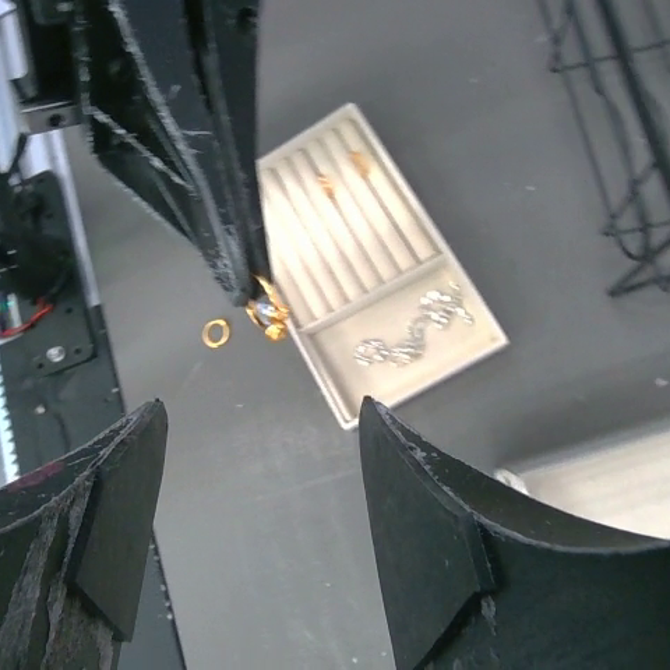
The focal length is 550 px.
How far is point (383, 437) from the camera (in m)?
0.12
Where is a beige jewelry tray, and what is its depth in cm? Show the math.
Location: (358, 250)
Edge pixels: (288, 141), (427, 387)
Size in pixels = sqrt((427 - 288)**2 + (387 - 141)**2) = 283 px
Physical size ~ 23.0 cm
Distance from the camera = focal length * physical size / size in pixels = 550 * 23.0 / 283 = 44.7 cm
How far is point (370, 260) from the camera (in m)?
0.43
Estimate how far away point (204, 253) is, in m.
0.18
